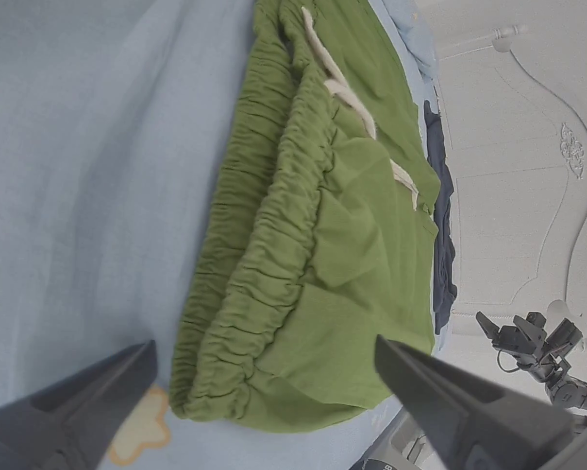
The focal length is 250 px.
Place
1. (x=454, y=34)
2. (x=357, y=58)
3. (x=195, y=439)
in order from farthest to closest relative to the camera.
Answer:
(x=454, y=34) > (x=357, y=58) > (x=195, y=439)

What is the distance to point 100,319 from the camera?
0.065 meters

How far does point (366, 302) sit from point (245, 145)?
0.316ft

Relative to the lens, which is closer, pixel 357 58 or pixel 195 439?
pixel 195 439

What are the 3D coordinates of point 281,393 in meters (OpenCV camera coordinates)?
(-0.004, 0.077, 0.112)

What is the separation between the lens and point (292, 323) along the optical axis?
0.100 m

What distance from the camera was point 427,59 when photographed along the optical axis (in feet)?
2.225

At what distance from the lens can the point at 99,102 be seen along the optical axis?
6.2cm

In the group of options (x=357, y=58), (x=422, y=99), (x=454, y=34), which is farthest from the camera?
(x=454, y=34)

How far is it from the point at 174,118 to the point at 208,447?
0.145 meters

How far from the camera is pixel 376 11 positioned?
1.269 feet

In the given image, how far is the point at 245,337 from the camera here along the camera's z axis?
0.089m

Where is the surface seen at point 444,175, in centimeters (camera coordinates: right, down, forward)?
(57.6, -21.6, 87.0)

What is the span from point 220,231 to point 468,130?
1233 mm

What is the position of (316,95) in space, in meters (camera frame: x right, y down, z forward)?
(0.012, -0.066, 0.111)

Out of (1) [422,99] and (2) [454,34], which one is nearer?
(1) [422,99]

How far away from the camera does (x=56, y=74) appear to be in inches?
1.93

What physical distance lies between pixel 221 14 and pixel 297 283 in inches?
5.54

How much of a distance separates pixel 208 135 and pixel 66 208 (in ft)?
0.210

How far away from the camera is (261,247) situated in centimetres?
9.2

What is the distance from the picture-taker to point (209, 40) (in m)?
0.096

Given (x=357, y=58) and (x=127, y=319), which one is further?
(x=357, y=58)

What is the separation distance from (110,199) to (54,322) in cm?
4.3
